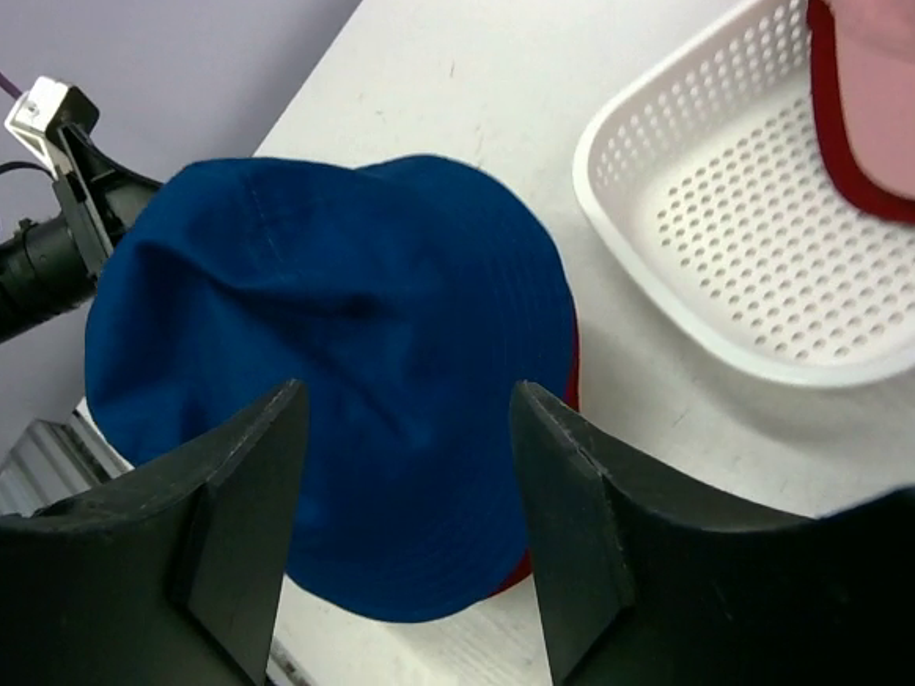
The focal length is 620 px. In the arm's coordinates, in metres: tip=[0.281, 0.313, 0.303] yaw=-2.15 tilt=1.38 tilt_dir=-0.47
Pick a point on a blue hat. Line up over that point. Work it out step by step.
Blue hat: pixel (318, 356)
Going straight down, the gripper lands at: (622, 535)
Error right in the picture ≈ -0.070 m
Error up in the picture ≈ 0.045 m
Picture right, in the arm's axes = (cos(yaw), sin(yaw)) = (cos(-2.15), sin(-2.15)) = (-0.547, -0.837)
Picture up, in the arm's axes = (-sin(yaw), cos(yaw)) = (0.837, -0.547)
Move = error right × picture right + error up × picture up = -0.070 × (-0.547, -0.837) + 0.045 × (0.837, -0.547) = (0.076, 0.034) m
Goal = tip + move = (0.281, 0.313) + (0.076, 0.034) = (0.357, 0.347) m
Distance to move = √(0.076² + 0.034²) = 0.083 m
Lined up already (within 0.02 m)? 0.083 ≥ 0.02, so no
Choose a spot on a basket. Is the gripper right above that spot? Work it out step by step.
Basket: pixel (758, 246)
Going straight down, the gripper lands at: (622, 535)
Error right in the picture ≈ 0.118 m
Error up in the picture ≈ 0.180 m
Picture right, in the arm's axes = (cos(yaw), sin(yaw)) = (cos(-2.15), sin(-2.15)) = (-0.547, -0.837)
Picture up, in the arm's axes = (-sin(yaw), cos(yaw)) = (0.837, -0.547)
Move = error right × picture right + error up × picture up = 0.118 × (-0.547, -0.837) + 0.180 × (0.837, -0.547) = (0.086, -0.197) m
Goal = tip + move = (0.281, 0.313) + (0.086, -0.197) = (0.367, 0.116) m
Distance to move = √(0.086² + (-0.197)²) = 0.215 m
Lined up (within 0.02 m)? 0.215 ≥ 0.02, so no
